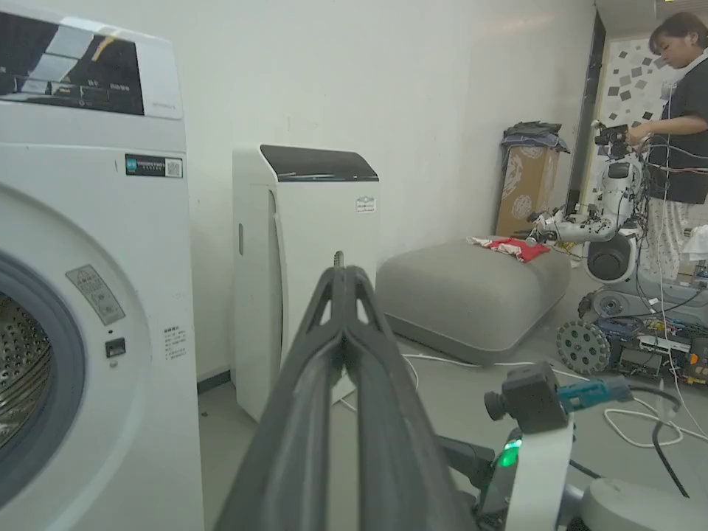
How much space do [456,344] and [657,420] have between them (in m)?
0.695

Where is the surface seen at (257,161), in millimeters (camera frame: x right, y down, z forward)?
(-213, -227, 774)

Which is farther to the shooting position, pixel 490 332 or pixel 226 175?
pixel 490 332

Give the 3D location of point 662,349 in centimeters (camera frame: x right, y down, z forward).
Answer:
(120.4, 33.2, 138.1)

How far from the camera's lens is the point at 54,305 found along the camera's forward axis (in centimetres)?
39.0

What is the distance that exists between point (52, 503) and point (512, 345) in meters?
1.428

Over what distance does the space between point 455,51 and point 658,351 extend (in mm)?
1573

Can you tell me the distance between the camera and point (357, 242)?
975 millimetres

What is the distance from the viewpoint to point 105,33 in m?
0.357

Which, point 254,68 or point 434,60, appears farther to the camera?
point 434,60

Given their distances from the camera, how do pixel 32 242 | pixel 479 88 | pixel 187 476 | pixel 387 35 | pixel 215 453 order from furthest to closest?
pixel 479 88
pixel 387 35
pixel 215 453
pixel 187 476
pixel 32 242

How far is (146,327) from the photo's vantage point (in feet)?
1.512

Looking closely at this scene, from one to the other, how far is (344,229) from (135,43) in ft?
1.994

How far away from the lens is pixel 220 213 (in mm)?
1037

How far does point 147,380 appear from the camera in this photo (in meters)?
0.478

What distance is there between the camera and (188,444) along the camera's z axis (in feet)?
1.815

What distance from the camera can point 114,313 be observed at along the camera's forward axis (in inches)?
17.19

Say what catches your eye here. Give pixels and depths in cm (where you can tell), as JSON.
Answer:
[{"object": "person", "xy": [686, 110]}, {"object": "grey cushion", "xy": [471, 295], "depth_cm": 139.3}]
